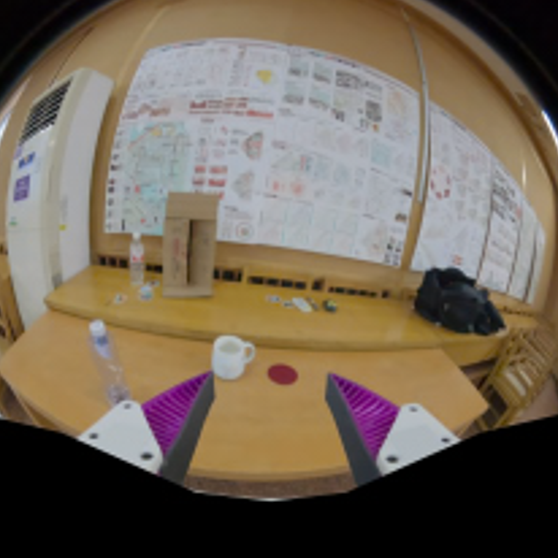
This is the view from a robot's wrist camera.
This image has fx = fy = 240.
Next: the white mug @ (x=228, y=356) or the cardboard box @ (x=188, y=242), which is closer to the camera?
The closer one is the white mug.

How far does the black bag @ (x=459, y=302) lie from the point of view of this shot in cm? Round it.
The camera is 91 centimetres from the black bag @ (x=459, y=302).

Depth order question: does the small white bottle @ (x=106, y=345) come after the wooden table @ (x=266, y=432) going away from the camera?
nope

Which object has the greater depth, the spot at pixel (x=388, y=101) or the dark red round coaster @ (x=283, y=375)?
Looks like the spot at pixel (x=388, y=101).

